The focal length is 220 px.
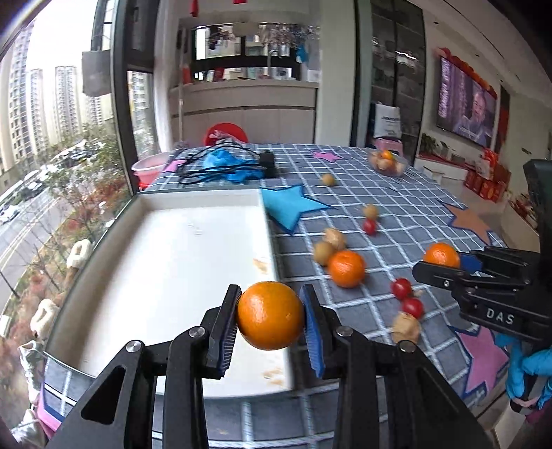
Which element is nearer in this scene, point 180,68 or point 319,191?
point 319,191

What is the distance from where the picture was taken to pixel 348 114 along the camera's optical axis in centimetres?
148.2

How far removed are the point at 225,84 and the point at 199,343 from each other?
1.703m

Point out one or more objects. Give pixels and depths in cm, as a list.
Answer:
- orange (270, 315): 8.9 cm
- checked counter (397, 207): 36.4 cm
- white tray (163, 263): 22.3 cm

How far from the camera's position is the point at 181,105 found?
1308 mm

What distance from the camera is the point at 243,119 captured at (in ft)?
4.952

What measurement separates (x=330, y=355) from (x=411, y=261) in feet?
0.776

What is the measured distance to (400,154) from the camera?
1693 mm

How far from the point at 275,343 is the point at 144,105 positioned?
1.932m

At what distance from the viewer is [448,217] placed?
35.1 centimetres

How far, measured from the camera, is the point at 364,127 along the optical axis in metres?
1.568

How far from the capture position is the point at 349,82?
133.7cm

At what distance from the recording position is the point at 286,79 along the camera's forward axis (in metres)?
1.832

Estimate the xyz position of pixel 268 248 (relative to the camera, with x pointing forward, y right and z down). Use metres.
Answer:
(0.212, -0.007, 0.024)

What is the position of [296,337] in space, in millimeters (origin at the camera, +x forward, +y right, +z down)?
(93, 10, 54)

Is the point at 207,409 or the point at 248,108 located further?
the point at 248,108

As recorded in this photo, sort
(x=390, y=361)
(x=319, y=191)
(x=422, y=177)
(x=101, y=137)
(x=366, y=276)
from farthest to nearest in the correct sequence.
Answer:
1. (x=101, y=137)
2. (x=422, y=177)
3. (x=319, y=191)
4. (x=366, y=276)
5. (x=390, y=361)

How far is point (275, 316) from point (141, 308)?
0.521 feet
